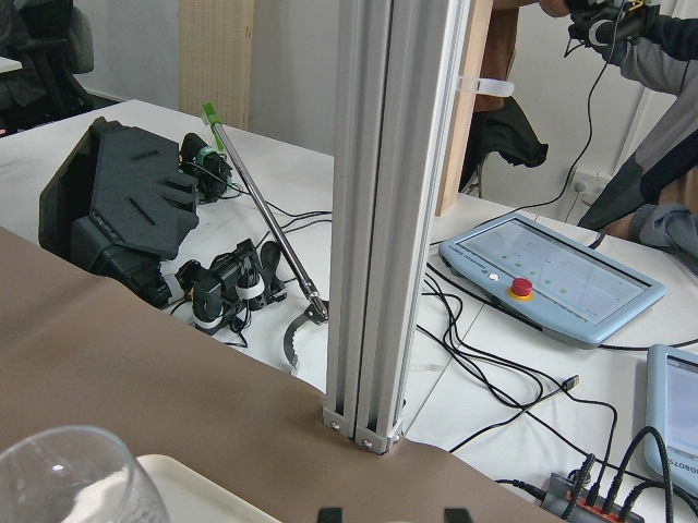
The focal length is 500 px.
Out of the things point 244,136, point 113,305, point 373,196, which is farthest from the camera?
point 244,136

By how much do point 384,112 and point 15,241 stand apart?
61.9cm

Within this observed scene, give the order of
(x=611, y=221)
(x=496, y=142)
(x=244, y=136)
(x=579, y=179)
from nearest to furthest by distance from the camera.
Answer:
(x=611, y=221)
(x=244, y=136)
(x=496, y=142)
(x=579, y=179)

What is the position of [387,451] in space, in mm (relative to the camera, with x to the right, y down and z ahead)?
(32, 166, 437)

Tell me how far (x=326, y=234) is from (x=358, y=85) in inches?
25.68

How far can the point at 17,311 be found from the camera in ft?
1.864

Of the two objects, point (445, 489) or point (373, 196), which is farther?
point (445, 489)

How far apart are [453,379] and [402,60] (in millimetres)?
480

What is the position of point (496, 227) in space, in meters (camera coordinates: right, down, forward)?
(0.268, -0.060, 0.922)

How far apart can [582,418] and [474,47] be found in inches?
24.12

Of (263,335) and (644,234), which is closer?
(263,335)

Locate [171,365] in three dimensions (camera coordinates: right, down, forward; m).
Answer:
(-0.182, 0.108, 0.514)

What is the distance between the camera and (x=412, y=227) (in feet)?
1.015

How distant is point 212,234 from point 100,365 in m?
0.433

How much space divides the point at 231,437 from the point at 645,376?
548 millimetres

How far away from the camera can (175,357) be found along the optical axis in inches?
20.57

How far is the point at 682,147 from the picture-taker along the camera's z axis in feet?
3.508

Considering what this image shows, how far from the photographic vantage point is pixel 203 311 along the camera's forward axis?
0.635m

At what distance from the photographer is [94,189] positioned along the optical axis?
0.694 m

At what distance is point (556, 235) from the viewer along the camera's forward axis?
89.9 centimetres

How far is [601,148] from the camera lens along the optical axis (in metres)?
2.105

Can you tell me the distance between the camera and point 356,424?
44.0cm

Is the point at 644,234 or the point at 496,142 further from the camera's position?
the point at 496,142
